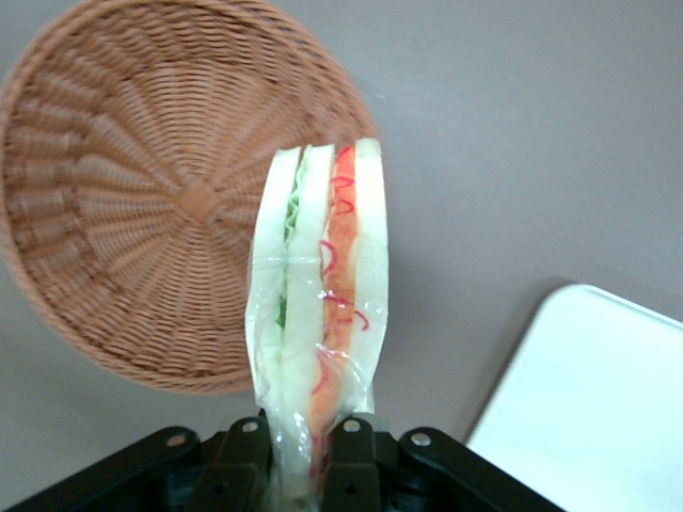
The nearer to the camera, of the wrapped sandwich near (318, 319) and the surface at (184, 128), is the wrapped sandwich near (318, 319).
The range from the camera to the surface at (424, 84) is 12.7 inches.
The actual distance between the surface at (168, 209) and the wrapped sandwich near (318, 319) is close to 10.0 inches.
The surface at (571, 256) appears at a camera distance of 13.5 inches.
